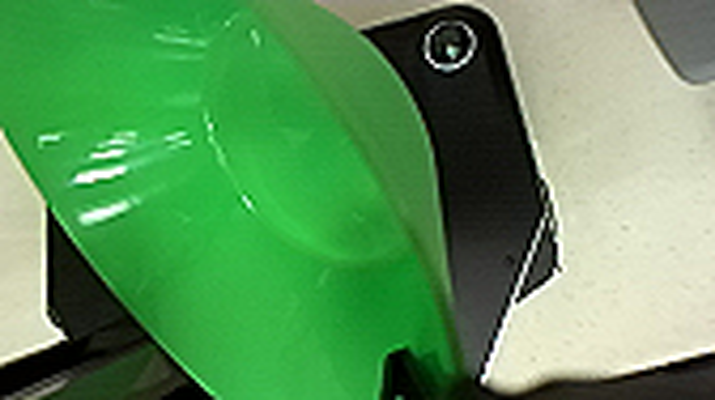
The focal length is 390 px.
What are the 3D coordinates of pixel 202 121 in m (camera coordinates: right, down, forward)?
(-0.082, -0.042, 0.205)

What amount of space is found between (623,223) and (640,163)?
0.333ft

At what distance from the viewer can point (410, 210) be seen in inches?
4.08

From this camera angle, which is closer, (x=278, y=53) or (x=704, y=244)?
(x=278, y=53)

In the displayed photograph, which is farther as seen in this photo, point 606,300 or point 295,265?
point 606,300

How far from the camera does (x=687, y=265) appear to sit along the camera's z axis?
620 mm

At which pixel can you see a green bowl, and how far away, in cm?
(265, 214), 21.0 cm

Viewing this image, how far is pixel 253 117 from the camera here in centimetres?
19.3

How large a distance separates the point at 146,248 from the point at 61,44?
105 millimetres

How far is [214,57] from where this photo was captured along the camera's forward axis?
0.612 ft

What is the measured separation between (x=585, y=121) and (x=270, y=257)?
0.558 m

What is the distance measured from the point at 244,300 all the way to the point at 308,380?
0.175 ft

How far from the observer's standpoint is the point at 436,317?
10.5 cm

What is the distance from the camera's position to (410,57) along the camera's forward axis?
445mm

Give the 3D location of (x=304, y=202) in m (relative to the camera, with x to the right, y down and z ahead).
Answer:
(-0.027, 0.001, 0.199)

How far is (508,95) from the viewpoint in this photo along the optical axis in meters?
0.418

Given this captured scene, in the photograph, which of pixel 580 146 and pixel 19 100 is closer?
pixel 19 100

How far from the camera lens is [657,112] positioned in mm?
589
